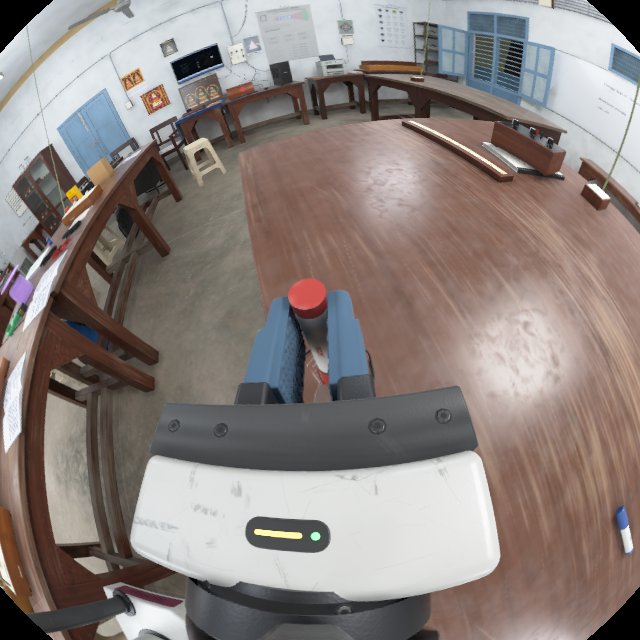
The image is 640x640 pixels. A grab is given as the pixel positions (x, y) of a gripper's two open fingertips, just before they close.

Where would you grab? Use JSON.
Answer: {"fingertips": [[615, 542], [629, 522]]}

